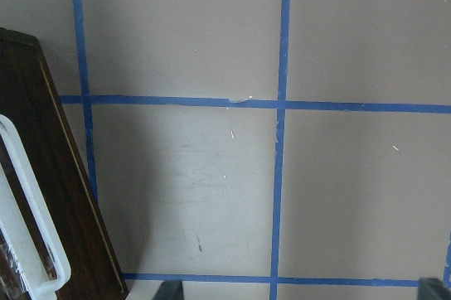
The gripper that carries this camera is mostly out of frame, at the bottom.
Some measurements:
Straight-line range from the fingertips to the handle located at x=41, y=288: 0.299 m.
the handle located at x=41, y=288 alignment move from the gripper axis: Left by 0.226 m, down by 0.087 m.
